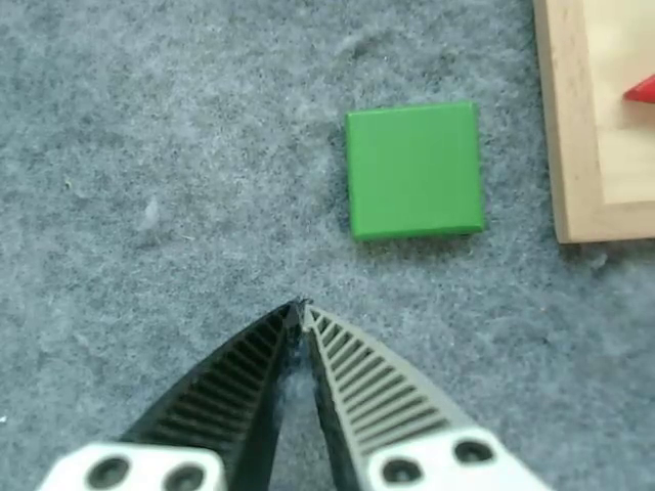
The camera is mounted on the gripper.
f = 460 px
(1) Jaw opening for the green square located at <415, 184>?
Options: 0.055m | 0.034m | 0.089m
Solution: 0.034m
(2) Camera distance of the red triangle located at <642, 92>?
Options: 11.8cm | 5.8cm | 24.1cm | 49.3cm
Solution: 11.8cm
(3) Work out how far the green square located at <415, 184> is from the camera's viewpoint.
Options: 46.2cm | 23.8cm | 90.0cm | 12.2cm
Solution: 12.2cm
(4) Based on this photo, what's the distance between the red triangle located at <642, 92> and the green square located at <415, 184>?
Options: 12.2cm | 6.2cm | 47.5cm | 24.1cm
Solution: 6.2cm
